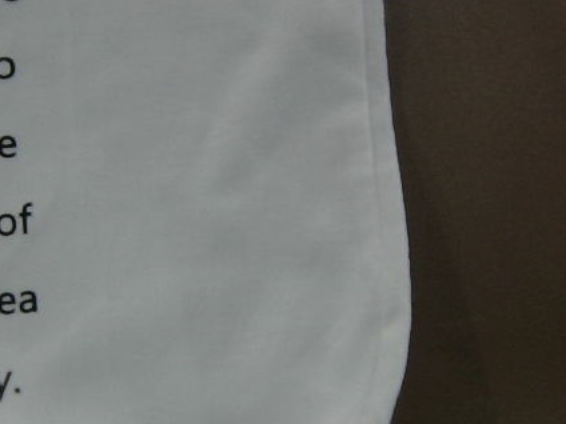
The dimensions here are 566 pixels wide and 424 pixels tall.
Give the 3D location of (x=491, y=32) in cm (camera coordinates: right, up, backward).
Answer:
(5.8, 5.0, -17.9)

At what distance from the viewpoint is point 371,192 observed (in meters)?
0.17

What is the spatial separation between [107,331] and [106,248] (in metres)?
0.02

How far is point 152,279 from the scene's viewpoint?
0.17 metres

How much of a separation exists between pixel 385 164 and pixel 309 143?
2.2 cm

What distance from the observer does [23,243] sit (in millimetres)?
169

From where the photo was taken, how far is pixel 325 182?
173 millimetres

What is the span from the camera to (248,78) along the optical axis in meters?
0.17

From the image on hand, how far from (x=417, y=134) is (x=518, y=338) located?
0.207 ft

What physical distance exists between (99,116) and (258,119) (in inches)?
1.76

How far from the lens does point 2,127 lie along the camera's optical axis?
0.17 m

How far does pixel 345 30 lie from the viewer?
17.5 cm

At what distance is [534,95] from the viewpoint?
17.8 cm

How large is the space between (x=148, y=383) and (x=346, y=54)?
10.7cm

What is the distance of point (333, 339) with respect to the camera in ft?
0.56

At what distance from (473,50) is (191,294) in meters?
0.10

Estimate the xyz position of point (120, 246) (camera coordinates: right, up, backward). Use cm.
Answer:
(-4.5, -1.0, -17.0)

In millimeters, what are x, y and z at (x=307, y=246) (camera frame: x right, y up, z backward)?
(7, -9, -172)
